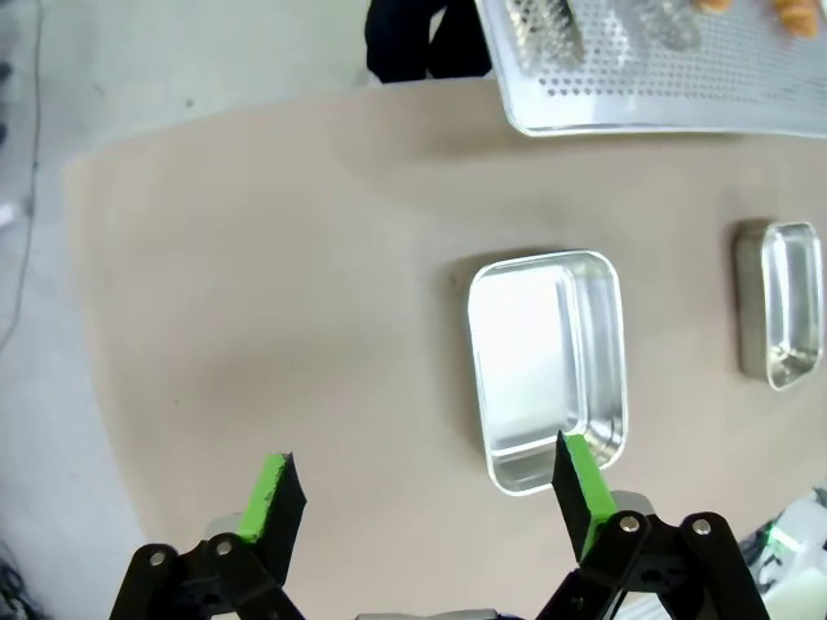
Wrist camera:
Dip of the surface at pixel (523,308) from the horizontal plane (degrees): 1
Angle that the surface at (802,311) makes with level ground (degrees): 77
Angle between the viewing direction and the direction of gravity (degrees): 11
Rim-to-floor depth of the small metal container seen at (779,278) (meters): 0.047
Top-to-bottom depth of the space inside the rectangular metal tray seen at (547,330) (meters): 0.050
